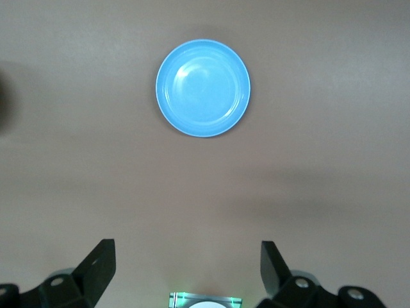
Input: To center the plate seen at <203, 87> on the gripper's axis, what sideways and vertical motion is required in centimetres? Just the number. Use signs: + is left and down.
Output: [-1, -16]
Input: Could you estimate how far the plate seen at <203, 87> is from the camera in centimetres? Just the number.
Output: 54
